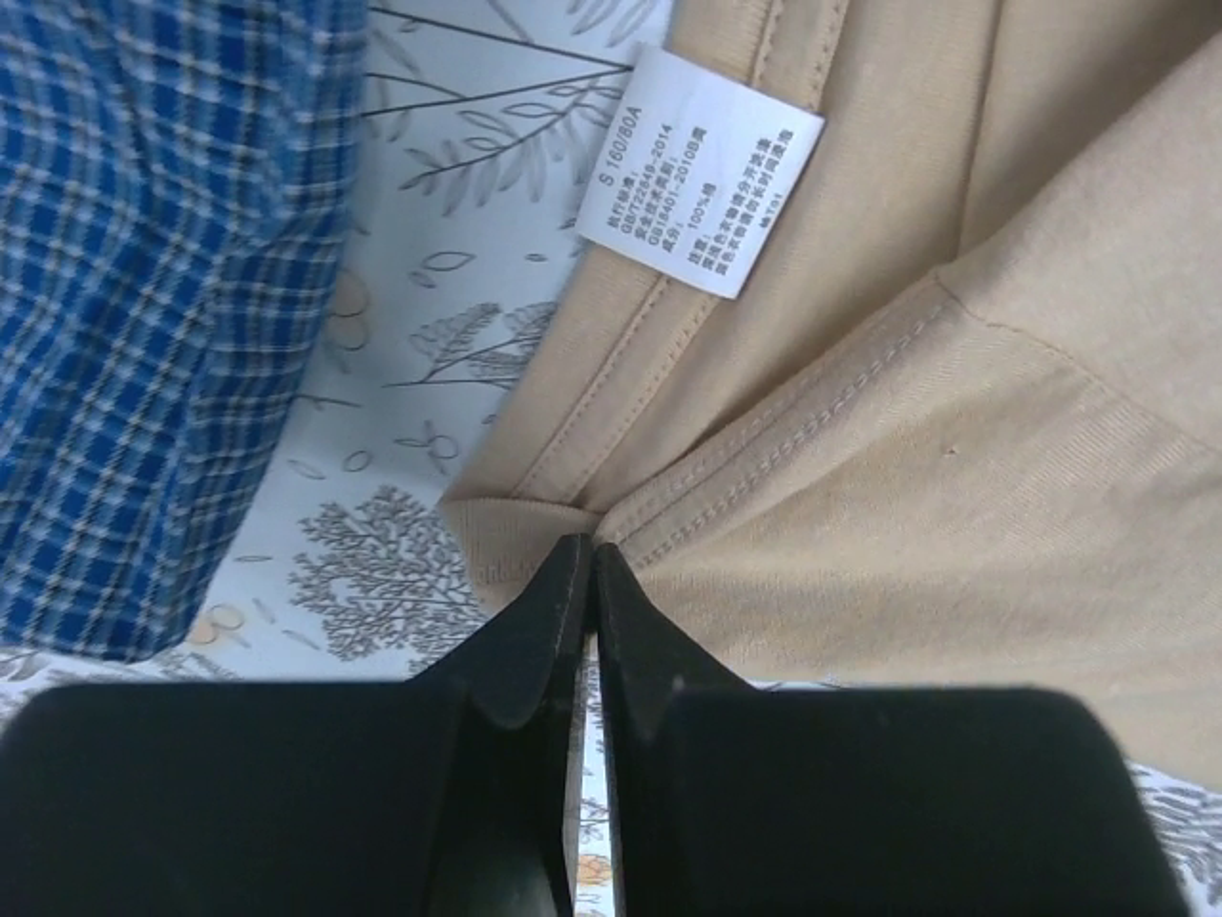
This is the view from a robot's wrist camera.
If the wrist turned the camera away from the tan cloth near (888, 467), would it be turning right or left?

left

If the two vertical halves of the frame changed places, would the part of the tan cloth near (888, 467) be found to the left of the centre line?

yes

